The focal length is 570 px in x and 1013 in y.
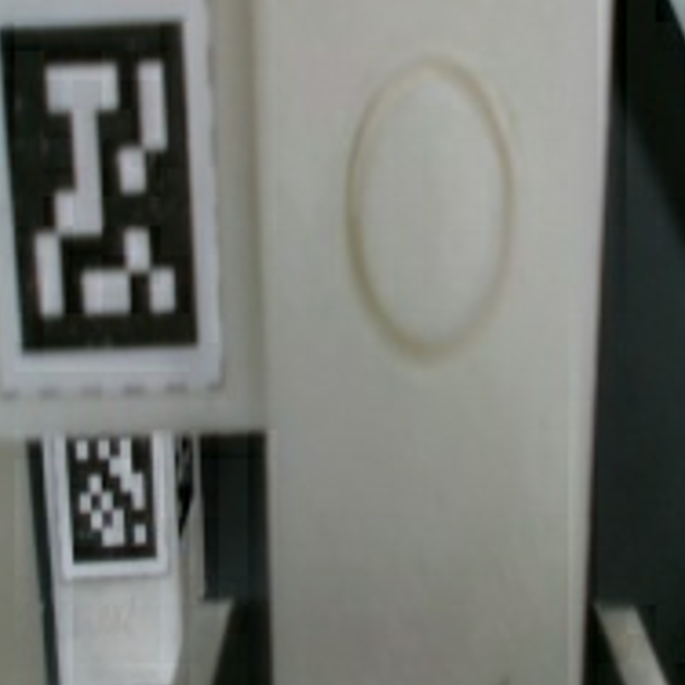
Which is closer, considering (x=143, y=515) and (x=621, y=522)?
(x=143, y=515)

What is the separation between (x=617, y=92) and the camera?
0.499 ft

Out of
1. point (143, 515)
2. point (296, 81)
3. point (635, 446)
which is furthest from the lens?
point (635, 446)

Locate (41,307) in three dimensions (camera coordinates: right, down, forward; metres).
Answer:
(-0.029, -0.002, 0.058)

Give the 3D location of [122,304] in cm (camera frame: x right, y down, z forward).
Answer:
(-2.4, -0.2, 6.4)

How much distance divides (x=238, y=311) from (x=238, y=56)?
0.046ft

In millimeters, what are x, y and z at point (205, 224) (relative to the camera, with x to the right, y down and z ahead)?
(-15, -7, 63)

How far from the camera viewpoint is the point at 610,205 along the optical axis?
0.16 meters

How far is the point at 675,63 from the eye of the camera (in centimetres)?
15.1

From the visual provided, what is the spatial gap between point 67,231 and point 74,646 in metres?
0.11

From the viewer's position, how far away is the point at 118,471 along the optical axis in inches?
5.58

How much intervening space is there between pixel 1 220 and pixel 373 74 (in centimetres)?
3.6

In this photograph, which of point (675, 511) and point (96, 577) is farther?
point (675, 511)

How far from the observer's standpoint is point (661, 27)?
0.493ft

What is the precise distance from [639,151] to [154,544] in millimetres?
140

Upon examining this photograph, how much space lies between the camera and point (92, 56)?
63mm

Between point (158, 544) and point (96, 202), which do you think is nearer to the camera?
point (96, 202)

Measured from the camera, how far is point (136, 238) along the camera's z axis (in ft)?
0.21

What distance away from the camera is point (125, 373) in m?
0.06

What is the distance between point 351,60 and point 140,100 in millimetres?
24

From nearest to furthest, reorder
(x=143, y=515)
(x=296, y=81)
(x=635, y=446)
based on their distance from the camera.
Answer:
(x=296, y=81) < (x=143, y=515) < (x=635, y=446)

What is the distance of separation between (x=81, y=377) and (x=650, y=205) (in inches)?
5.88

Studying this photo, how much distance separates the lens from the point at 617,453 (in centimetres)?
16.6
